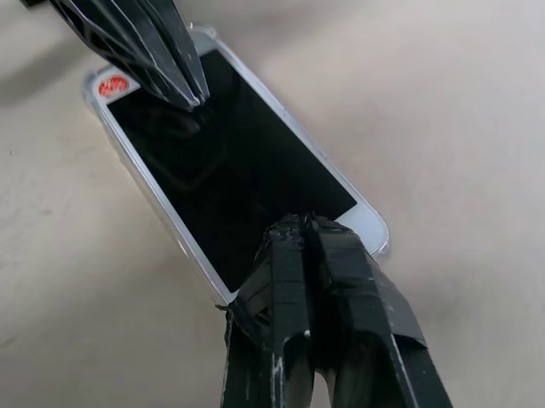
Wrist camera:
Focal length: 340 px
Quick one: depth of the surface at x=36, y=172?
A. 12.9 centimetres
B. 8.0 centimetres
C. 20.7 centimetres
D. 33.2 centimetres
A

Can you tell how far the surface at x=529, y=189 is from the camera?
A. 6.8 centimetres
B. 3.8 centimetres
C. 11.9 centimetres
C

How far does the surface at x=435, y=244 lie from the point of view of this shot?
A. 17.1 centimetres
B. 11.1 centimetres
B

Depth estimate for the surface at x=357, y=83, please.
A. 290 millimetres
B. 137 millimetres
B

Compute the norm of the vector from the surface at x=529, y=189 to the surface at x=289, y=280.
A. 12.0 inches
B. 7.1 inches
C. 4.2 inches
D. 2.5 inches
C

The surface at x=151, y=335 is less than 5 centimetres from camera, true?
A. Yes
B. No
B

